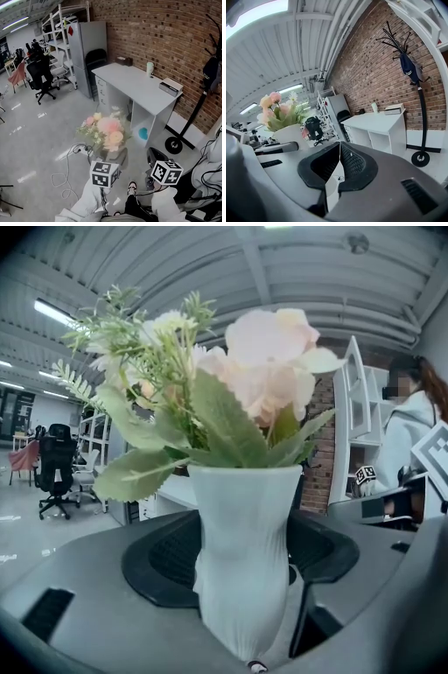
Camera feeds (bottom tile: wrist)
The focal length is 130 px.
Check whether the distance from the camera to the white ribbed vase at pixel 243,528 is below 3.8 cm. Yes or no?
No
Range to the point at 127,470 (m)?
0.070 m
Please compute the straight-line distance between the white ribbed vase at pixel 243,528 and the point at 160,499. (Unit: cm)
125.6 cm
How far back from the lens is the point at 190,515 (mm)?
75 mm
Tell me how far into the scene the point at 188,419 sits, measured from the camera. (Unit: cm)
7.2 cm
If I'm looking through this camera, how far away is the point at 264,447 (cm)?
6.2 cm
